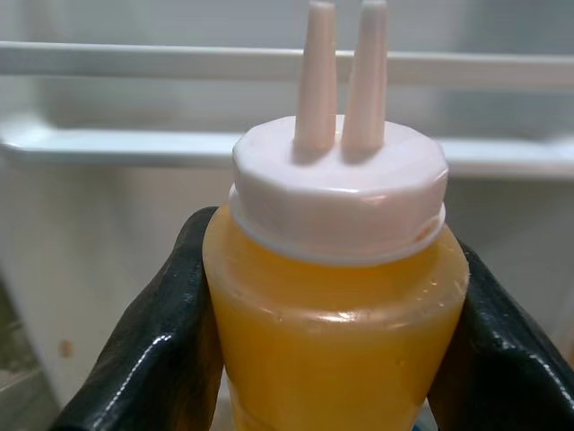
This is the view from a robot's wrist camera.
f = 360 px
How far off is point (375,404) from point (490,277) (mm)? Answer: 30
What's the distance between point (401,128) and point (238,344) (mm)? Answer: 48
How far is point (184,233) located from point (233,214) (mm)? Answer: 17
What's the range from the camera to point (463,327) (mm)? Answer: 61
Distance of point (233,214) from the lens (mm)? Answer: 62
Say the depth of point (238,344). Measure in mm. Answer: 61
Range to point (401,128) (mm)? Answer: 67
